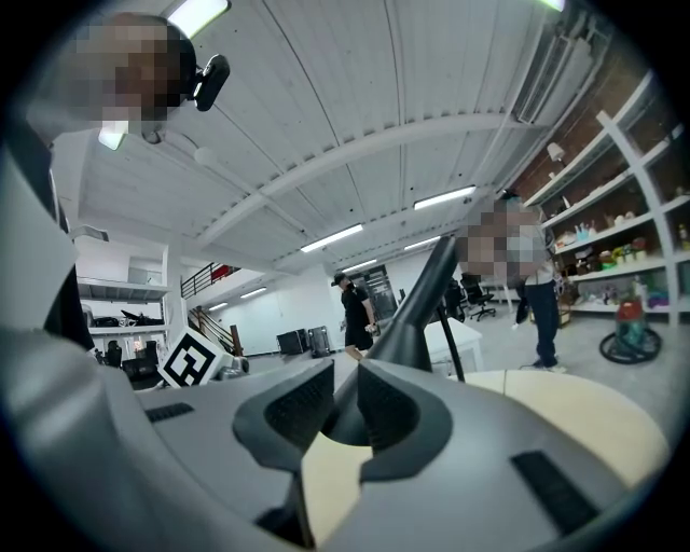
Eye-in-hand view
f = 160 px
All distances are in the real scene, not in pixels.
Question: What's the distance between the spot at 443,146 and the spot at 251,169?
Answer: 245.6 centimetres.

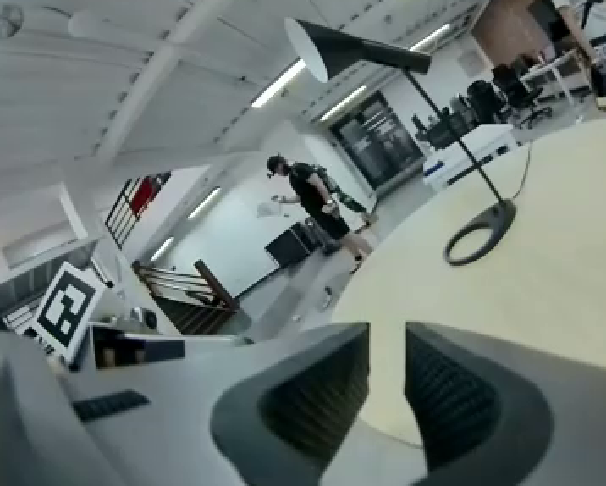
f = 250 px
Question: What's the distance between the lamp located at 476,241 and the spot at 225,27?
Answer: 272.3 centimetres.

